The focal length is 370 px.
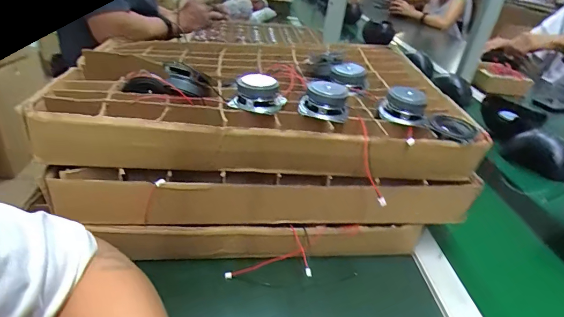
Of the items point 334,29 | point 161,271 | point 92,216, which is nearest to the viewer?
point 92,216

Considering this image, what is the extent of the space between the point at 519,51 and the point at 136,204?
129.8 centimetres

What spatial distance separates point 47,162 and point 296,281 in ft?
0.904

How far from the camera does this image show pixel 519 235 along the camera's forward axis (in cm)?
40.8

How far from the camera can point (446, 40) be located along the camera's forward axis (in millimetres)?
1991

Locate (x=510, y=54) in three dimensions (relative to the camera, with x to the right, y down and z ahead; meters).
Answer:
(0.765, -0.350, 1.240)

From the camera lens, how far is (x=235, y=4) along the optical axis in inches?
42.27

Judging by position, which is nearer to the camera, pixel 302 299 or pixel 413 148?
pixel 413 148

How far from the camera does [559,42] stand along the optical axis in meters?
1.109

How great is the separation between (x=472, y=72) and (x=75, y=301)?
117.0cm

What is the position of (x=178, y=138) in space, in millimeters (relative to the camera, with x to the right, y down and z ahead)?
(-94, -18, 336)

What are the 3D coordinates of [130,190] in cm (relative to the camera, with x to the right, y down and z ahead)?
(-14.5, 3.1, 35.3)

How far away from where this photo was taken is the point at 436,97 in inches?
18.08

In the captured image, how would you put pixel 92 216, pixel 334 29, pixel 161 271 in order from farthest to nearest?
pixel 334 29, pixel 161 271, pixel 92 216

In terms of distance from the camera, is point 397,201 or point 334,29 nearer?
point 397,201

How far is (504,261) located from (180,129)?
0.379 metres

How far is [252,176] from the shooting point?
379mm

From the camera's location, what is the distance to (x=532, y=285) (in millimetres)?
414

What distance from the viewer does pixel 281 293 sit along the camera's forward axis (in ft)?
1.354

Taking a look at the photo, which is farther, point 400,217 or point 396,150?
point 400,217

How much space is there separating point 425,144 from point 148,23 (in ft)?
2.006

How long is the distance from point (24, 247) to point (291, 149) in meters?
0.225

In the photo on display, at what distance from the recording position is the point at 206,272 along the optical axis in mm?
407
